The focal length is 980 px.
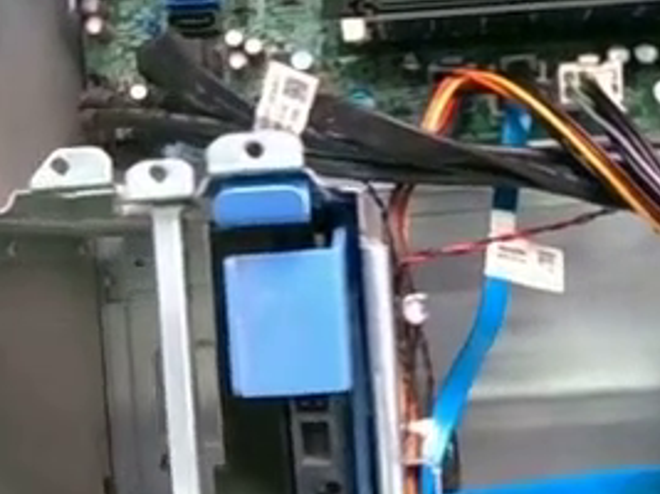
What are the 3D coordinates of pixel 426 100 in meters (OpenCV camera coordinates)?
(0.031, -0.047, 0.314)

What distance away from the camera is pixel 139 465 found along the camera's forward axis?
338 mm

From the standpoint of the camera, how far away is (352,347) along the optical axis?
18.3 centimetres

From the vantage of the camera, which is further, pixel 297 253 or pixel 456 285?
pixel 456 285

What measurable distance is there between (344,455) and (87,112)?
0.156m

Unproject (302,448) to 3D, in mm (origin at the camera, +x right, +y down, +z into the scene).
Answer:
(-5, 38, 184)

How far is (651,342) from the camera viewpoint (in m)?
0.328

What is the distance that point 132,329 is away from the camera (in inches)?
13.36

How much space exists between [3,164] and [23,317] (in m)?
0.042

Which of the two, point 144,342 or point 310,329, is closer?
point 310,329

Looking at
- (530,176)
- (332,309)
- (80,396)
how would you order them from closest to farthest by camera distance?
(332,309), (530,176), (80,396)

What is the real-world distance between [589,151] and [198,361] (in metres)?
0.127

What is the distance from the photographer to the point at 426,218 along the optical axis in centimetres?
32.3

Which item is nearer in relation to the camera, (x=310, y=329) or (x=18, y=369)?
(x=310, y=329)

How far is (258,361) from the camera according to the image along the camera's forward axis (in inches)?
7.07

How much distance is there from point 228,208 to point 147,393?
178 millimetres

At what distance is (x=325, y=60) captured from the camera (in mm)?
320

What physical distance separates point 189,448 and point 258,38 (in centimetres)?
17.3

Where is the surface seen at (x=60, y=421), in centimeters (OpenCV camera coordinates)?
(-7.8, 5.1, 28.8)

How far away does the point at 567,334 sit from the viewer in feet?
1.084

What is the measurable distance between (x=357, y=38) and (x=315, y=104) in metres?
0.054

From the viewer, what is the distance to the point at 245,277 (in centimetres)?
18.0

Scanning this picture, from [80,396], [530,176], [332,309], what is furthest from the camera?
[80,396]
